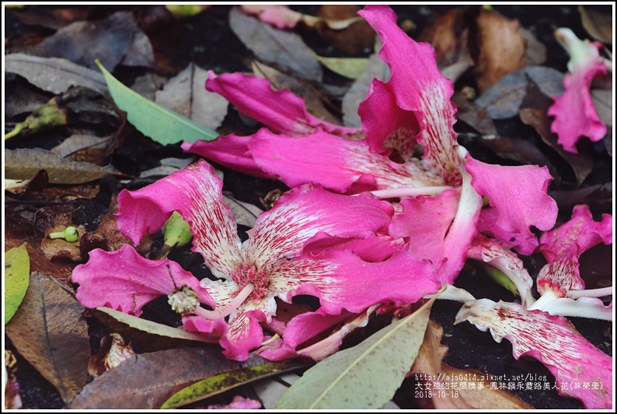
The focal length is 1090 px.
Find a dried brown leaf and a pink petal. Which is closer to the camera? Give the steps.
Dried brown leaf: at (154, 379), depth ≈ 32.2 cm
Pink petal: at (334, 163), depth ≈ 37.0 cm
Depths: 32.2 < 37.0
Closer: dried brown leaf
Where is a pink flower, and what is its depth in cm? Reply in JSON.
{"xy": [391, 152], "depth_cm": 37.9}
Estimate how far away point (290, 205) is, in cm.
35.0
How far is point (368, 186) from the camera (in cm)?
36.6
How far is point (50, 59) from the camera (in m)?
0.438
